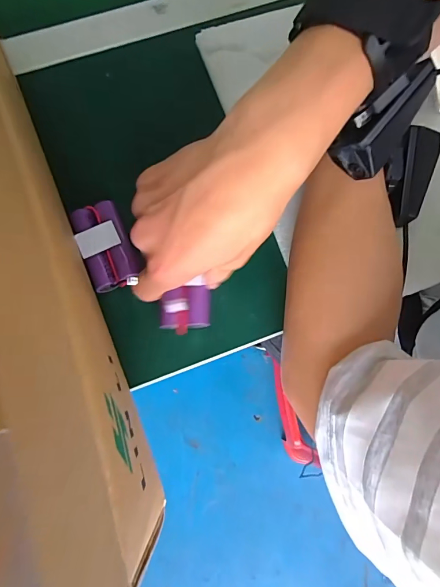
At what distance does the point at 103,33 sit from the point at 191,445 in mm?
893

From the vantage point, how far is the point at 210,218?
0.613ft

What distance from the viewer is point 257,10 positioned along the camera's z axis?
34.5 centimetres

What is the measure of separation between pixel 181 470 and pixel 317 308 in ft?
2.756

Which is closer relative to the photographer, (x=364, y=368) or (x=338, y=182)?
(x=364, y=368)

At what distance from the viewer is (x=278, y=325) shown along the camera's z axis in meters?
0.279

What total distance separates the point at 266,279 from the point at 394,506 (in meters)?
0.172

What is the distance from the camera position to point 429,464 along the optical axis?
0.458ft

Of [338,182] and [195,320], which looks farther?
[195,320]

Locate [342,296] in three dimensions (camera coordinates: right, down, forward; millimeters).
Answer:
(75, 2, 220)

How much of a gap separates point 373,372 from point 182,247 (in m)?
0.120

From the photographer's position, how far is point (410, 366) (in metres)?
0.176

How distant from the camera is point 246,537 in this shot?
906 mm

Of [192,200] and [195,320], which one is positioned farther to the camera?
[195,320]

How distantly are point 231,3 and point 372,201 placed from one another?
10.32 inches

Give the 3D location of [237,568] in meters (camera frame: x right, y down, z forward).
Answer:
(0.043, 0.672, 0.882)

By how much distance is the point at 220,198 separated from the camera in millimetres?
183

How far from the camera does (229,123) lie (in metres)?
0.181

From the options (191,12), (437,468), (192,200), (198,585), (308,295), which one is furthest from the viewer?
(198,585)

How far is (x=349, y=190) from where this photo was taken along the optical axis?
0.231m

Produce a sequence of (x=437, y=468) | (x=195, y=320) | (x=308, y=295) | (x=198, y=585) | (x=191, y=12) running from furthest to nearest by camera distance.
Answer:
(x=198, y=585)
(x=191, y=12)
(x=195, y=320)
(x=308, y=295)
(x=437, y=468)

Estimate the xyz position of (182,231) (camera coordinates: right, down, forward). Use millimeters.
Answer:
(-20, -33, 192)

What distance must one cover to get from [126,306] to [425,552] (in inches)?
8.96
